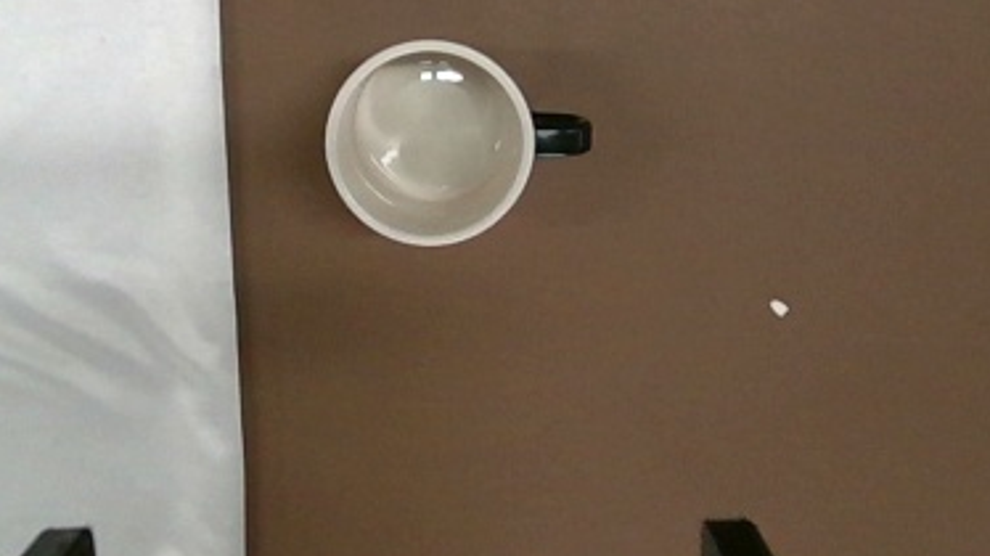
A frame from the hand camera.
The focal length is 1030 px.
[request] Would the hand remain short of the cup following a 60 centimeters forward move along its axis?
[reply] no
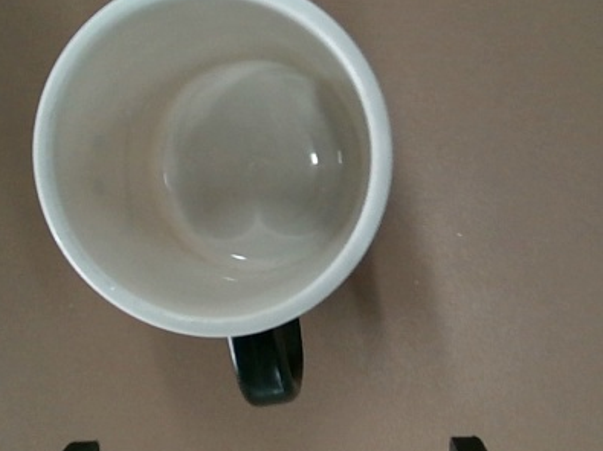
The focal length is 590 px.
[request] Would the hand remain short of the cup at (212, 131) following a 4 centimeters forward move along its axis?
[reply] yes
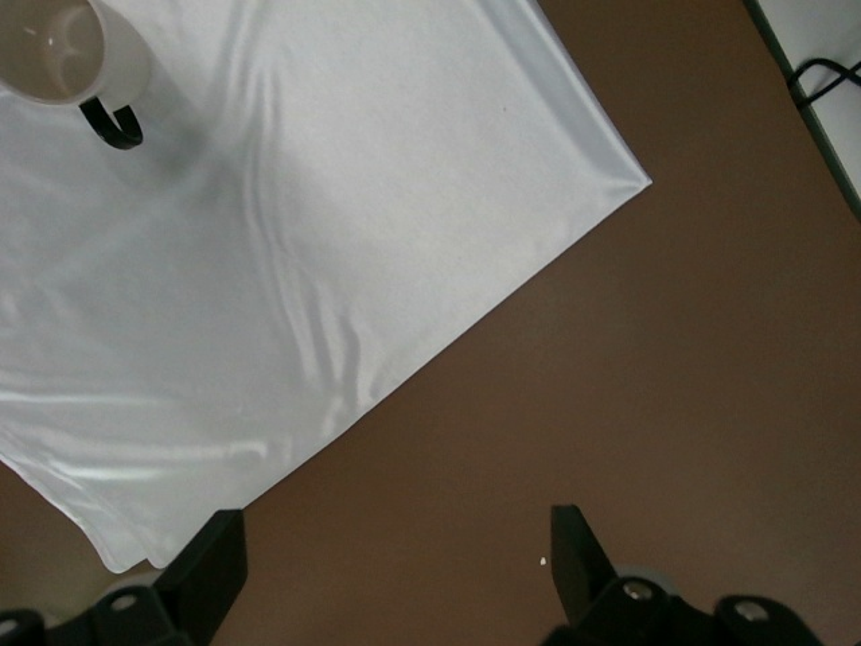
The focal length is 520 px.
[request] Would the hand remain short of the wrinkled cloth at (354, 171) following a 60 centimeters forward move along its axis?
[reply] no
